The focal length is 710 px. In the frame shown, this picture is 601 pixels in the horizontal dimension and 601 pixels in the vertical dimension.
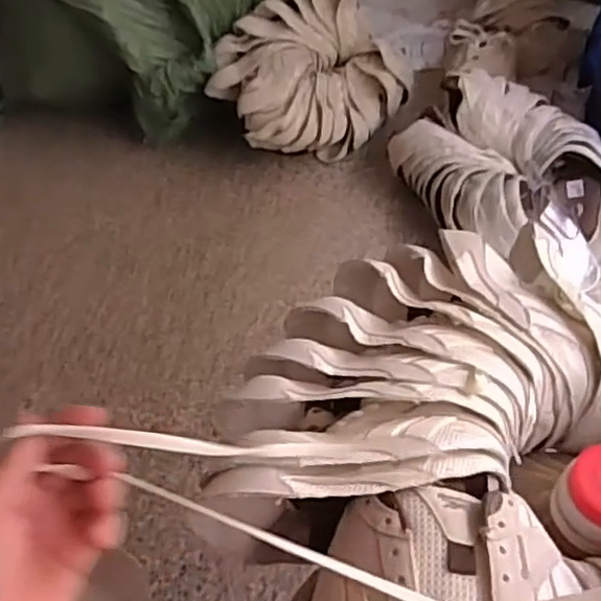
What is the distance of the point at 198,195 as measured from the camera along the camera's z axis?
1351 millimetres

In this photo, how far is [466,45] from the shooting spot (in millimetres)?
1495

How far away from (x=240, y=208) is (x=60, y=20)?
19.11 inches

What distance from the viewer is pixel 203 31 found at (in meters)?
1.300

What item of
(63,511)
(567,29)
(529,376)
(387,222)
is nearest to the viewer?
(63,511)

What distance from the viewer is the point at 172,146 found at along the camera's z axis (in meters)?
1.471

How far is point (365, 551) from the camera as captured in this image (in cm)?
41.1

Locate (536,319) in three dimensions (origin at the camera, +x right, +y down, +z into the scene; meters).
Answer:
(0.197, 0.016, 0.582)

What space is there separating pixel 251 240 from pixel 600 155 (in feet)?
2.020

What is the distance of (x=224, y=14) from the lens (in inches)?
52.61

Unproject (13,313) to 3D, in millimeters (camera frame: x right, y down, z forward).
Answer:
(-450, 20, 1141)

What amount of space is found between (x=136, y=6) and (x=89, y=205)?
0.361 meters

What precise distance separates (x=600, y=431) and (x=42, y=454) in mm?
426

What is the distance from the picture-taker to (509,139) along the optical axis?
3.978 ft

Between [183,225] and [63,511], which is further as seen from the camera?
[183,225]

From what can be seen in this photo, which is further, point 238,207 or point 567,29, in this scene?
point 567,29

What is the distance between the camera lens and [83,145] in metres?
1.478

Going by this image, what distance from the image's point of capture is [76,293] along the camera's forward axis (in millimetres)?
1164

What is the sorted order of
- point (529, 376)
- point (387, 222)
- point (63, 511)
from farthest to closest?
1. point (387, 222)
2. point (529, 376)
3. point (63, 511)

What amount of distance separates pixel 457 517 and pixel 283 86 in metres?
1.019

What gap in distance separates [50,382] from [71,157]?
581 mm

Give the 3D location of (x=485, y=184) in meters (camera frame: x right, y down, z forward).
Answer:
(0.296, -0.185, 1.120)
